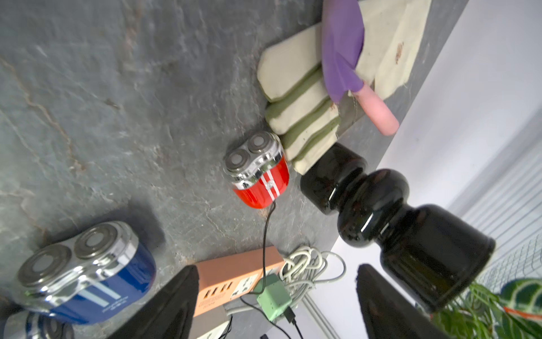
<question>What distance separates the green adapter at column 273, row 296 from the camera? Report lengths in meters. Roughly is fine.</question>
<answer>0.27 m</answer>
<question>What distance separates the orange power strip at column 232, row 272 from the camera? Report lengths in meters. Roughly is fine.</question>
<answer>0.23 m</answer>
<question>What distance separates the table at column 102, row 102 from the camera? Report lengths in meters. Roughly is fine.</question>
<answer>0.10 m</answer>
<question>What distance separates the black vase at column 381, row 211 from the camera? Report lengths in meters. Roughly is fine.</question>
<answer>0.20 m</answer>
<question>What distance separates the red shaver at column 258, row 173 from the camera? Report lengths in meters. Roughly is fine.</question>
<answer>0.15 m</answer>
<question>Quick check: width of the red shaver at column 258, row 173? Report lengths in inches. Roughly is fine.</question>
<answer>2 in</answer>
